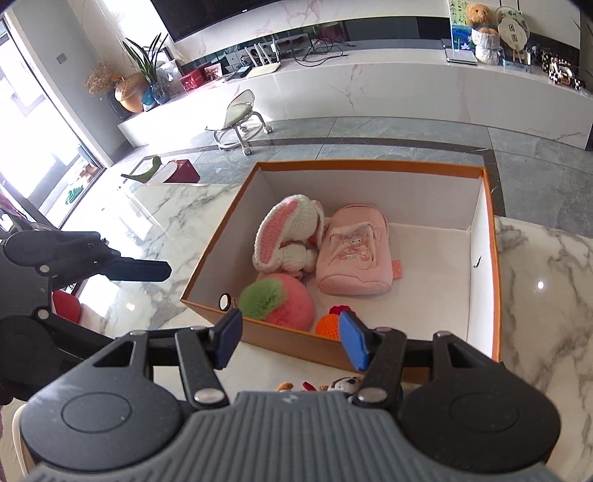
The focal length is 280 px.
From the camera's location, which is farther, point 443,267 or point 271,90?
point 271,90

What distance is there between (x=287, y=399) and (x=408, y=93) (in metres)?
1.368

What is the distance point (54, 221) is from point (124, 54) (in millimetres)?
1842

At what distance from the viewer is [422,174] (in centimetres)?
28.2

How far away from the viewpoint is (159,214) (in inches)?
23.15

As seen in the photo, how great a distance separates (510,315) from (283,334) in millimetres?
268

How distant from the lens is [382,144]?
3.636 ft

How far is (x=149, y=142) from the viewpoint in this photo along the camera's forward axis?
207.5cm

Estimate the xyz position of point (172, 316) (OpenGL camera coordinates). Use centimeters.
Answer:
(-19.1, -10.6, -40.6)

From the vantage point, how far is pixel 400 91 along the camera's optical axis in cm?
106.8

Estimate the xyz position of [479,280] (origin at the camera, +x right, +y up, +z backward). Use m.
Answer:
(0.195, -0.031, -0.240)

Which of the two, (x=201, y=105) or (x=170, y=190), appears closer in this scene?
(x=170, y=190)

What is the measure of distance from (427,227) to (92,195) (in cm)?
262.3

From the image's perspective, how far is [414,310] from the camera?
11.60 inches

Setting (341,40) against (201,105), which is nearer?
(341,40)

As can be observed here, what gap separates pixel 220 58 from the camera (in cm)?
148.6

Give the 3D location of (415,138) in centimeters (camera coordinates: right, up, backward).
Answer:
(54.7, 49.4, -106.9)

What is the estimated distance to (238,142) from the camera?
141.2 centimetres

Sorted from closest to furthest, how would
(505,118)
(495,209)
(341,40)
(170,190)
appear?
(170,190) < (495,209) < (505,118) < (341,40)

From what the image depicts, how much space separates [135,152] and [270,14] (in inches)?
68.18

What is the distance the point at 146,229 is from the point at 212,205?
0.612 ft

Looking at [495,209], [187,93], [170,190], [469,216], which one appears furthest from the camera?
[187,93]

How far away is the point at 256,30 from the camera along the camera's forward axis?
123.8 cm
